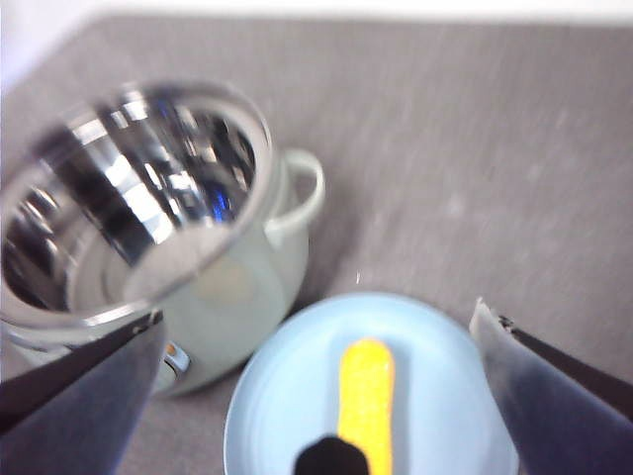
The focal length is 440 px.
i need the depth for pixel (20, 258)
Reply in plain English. Seen from the camera, pixel (20, 258) lies at a depth of 34.9 cm.
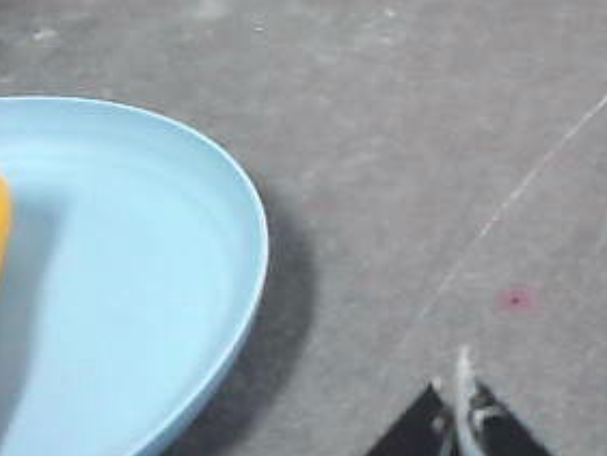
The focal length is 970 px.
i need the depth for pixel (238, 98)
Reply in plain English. Seen from the camera, pixel (238, 98) lies at a depth of 40.6 cm.
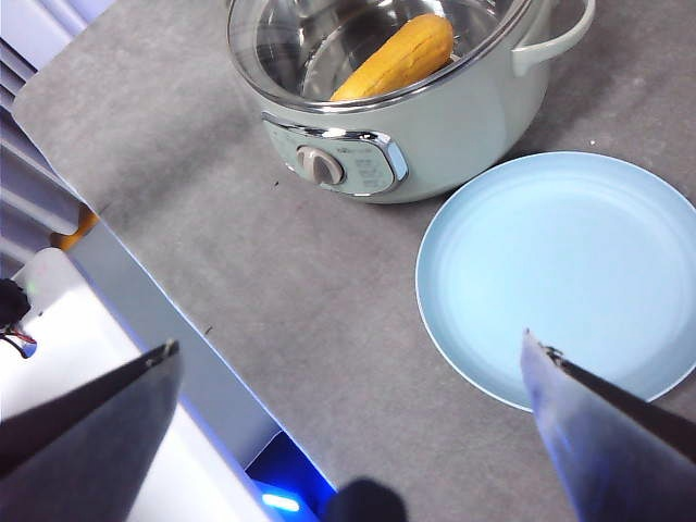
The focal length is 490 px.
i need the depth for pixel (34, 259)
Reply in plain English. Seen from the camera, pixel (34, 259) lies at a depth of 55.8 cm.
